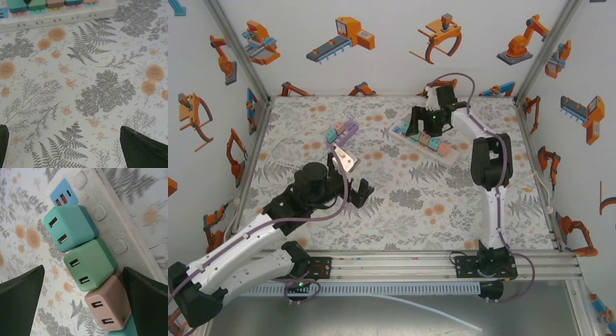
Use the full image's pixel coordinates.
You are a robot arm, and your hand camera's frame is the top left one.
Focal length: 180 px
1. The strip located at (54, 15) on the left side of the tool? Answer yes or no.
yes
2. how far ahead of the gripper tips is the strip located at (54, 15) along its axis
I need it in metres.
0.346 m
